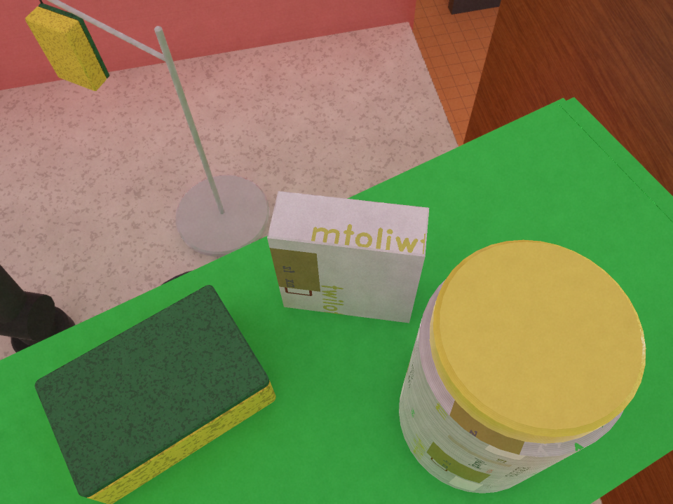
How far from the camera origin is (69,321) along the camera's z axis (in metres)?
0.862

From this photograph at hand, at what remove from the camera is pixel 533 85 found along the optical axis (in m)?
1.150

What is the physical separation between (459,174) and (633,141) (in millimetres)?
607

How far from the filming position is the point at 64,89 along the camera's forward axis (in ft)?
3.667

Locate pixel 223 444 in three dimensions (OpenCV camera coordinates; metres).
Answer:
(-0.060, 0.103, 0.317)

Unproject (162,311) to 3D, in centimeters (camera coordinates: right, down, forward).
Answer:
(-9.2, 3.1, 31.4)

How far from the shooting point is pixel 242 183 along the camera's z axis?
3.245ft

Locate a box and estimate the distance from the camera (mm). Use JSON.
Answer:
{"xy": [348, 255], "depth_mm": 284}

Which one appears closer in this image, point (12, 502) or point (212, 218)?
point (12, 502)

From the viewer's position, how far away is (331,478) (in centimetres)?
30.8

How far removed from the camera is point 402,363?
13.24 inches

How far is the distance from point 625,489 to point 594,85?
74.0 cm

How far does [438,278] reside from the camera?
36.1 cm

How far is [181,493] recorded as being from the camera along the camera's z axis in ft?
1.002

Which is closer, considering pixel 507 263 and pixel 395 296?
pixel 507 263

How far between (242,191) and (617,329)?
0.825 m

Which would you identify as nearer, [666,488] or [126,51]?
[666,488]

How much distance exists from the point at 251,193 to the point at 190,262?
0.150m
